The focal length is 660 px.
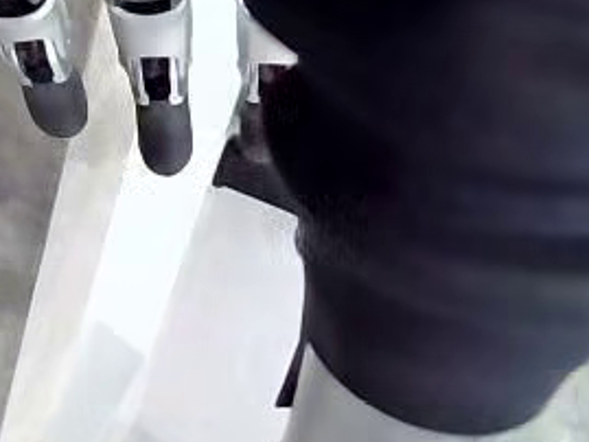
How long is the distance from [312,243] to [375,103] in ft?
0.075

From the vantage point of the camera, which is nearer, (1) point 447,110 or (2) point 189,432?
(1) point 447,110

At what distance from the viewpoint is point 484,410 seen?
3.40 inches

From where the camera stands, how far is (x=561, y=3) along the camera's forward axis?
54mm

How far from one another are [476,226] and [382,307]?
0.053ft

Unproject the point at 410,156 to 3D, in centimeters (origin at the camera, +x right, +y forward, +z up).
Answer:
(1.1, 6.7, 0.6)

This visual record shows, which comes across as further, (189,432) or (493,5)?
(189,432)

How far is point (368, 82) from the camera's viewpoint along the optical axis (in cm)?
6.6

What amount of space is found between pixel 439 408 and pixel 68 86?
11.3 centimetres

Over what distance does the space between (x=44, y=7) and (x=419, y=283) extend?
9.0 cm

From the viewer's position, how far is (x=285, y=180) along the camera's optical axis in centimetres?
8.5

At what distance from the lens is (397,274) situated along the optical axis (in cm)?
7.6

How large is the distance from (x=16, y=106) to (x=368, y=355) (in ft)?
0.602

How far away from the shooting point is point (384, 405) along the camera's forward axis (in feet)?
0.293

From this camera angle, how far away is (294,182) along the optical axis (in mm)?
81

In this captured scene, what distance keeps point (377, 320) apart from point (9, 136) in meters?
0.189

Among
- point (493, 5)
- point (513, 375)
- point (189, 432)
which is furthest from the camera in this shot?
point (189, 432)

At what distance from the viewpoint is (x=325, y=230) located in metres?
0.079

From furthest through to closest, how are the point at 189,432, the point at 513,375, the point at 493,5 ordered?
the point at 189,432, the point at 513,375, the point at 493,5

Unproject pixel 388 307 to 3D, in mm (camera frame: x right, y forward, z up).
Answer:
(11, 79, -10)

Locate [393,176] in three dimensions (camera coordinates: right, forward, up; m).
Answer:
(0.010, 0.070, 0.004)

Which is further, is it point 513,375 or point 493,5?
point 513,375

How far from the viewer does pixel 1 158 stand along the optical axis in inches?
9.14
